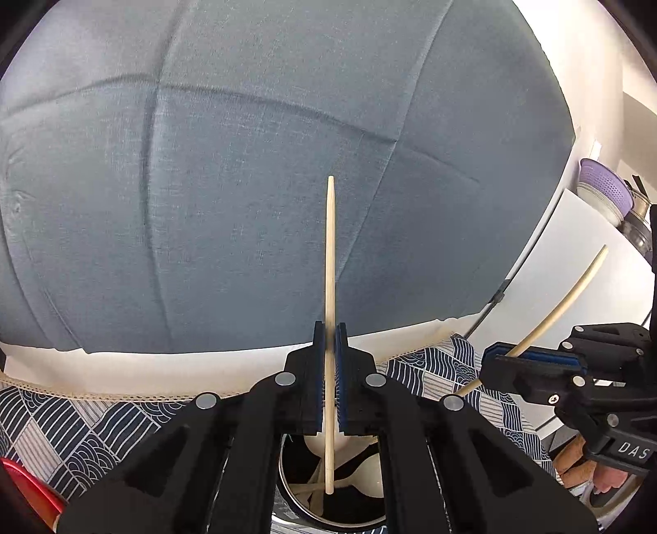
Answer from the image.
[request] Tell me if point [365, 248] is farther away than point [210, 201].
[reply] yes
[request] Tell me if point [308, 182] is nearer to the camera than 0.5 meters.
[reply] yes
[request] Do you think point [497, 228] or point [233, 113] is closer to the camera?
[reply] point [233, 113]
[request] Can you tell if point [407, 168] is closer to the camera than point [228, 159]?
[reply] no
